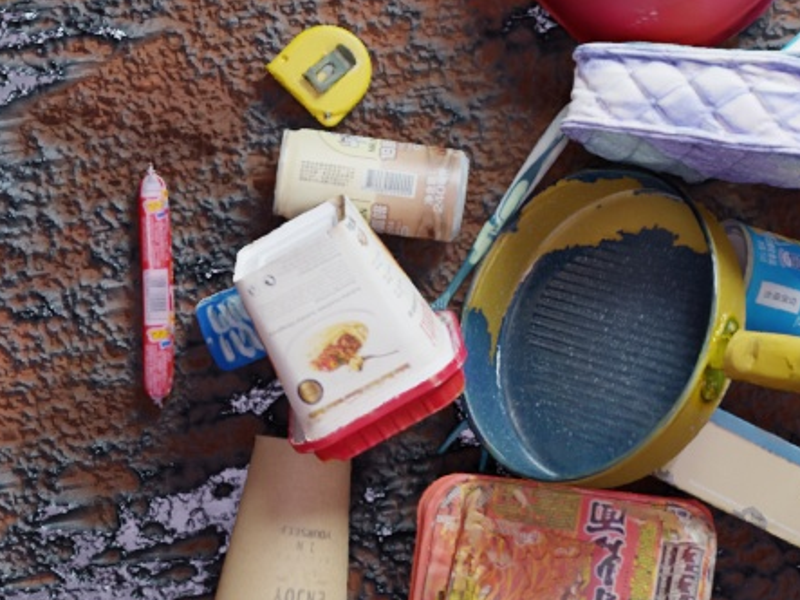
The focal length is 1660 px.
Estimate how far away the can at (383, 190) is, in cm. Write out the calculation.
Endpoints: (277, 170), (466, 197)
Physical size ≈ 11.9 cm
Apparent size = √((466 - 277)² + (197 - 170)²) = 191 px
Depth = focal length · physical size / apparent size = 1660 · 11.9 / 191 = 103.4 cm
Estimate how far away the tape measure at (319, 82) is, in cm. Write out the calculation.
Endpoints: (295, 36), (360, 101)
Physical size ≈ 5.8 cm
Apparent size = √((360 - 295)² + (101 - 36)²) = 92 px
Depth = focal length · physical size / apparent size = 1660 · 5.8 / 92 = 104.7 cm
